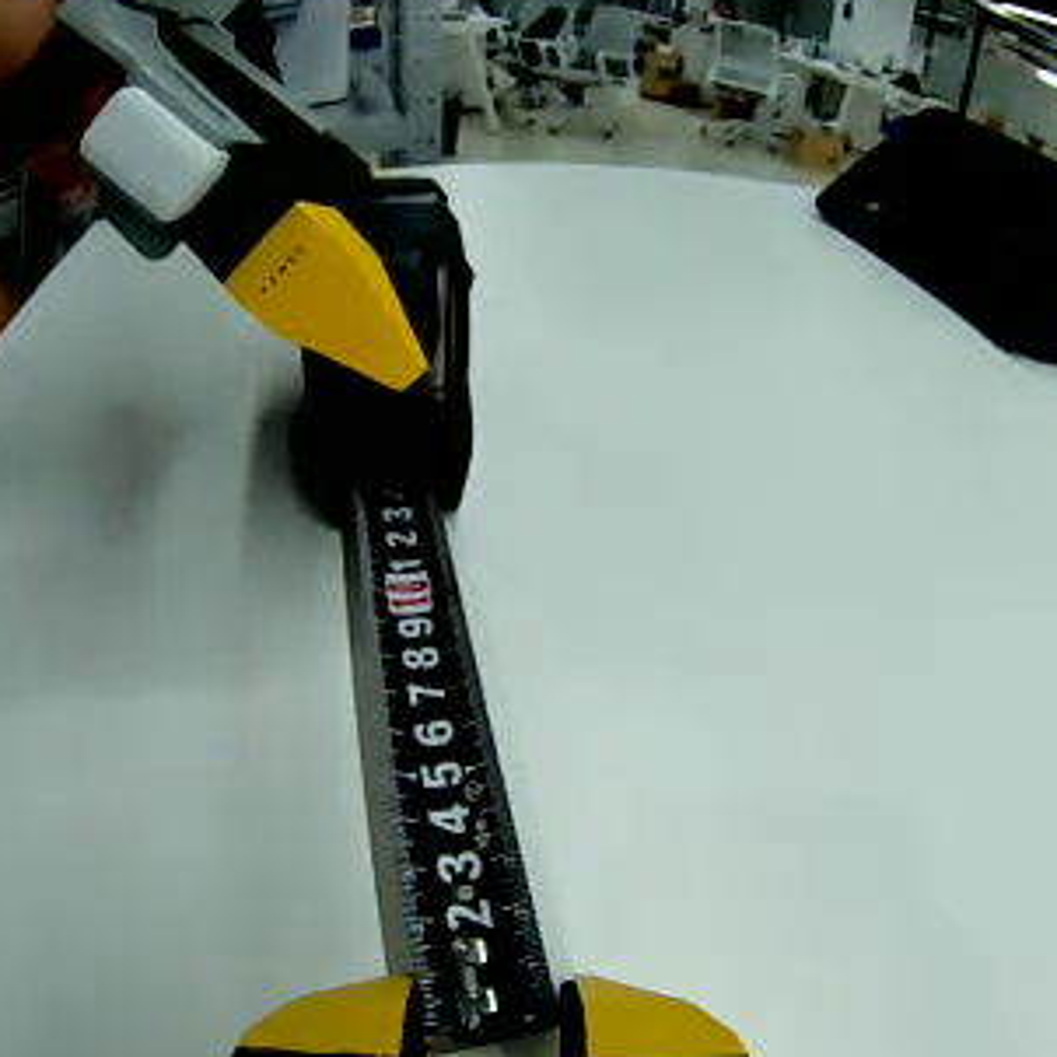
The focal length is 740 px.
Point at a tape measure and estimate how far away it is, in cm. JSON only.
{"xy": [453, 869], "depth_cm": 12.4}
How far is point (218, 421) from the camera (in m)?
0.242
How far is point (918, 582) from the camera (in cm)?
20.0
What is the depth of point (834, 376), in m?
0.281
